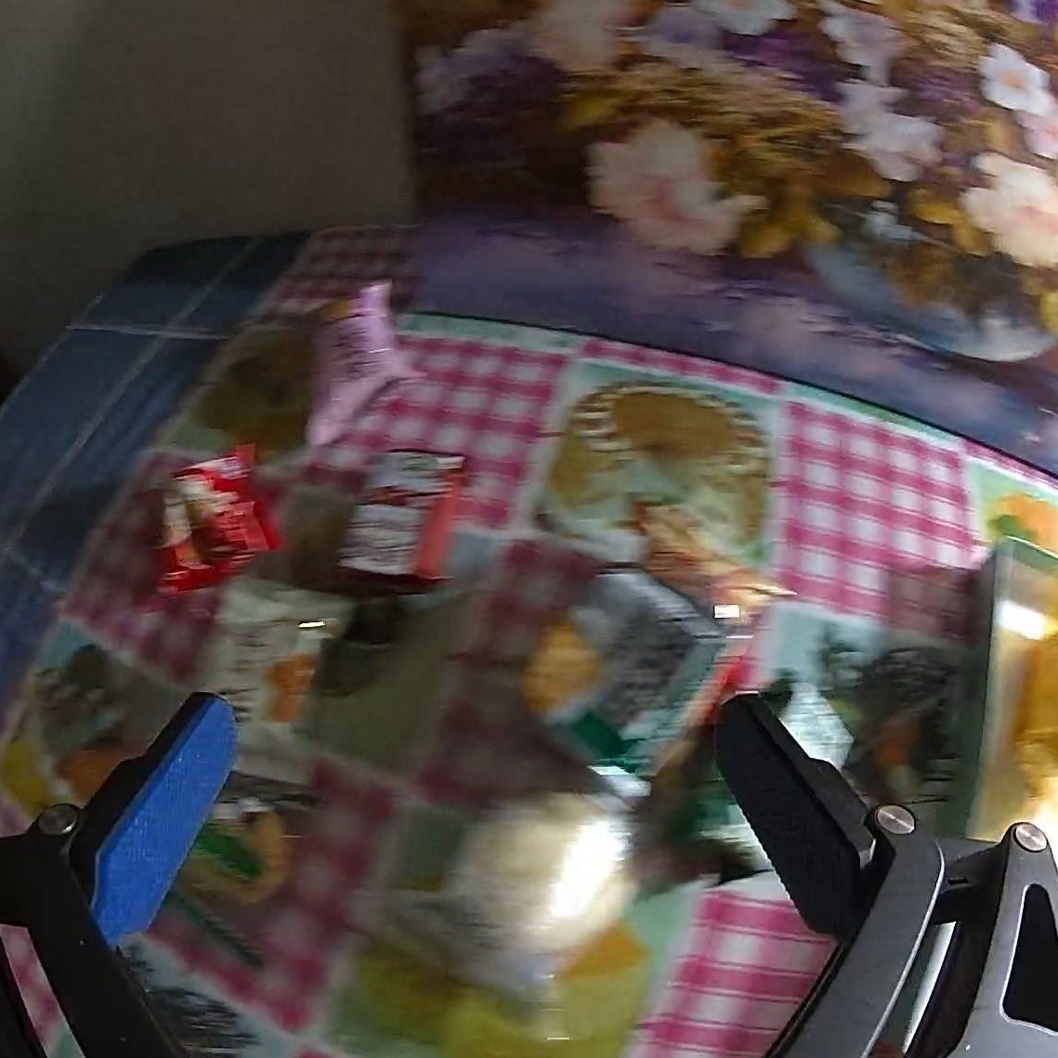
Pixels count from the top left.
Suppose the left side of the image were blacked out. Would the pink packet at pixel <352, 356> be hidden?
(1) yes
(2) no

(1) yes

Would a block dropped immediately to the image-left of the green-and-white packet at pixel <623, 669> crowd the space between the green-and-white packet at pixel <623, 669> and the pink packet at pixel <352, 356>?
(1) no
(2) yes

(2) yes

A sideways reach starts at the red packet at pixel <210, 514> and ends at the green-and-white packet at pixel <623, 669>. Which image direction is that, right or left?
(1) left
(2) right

(2) right

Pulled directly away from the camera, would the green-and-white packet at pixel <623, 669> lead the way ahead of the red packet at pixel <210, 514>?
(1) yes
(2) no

(2) no

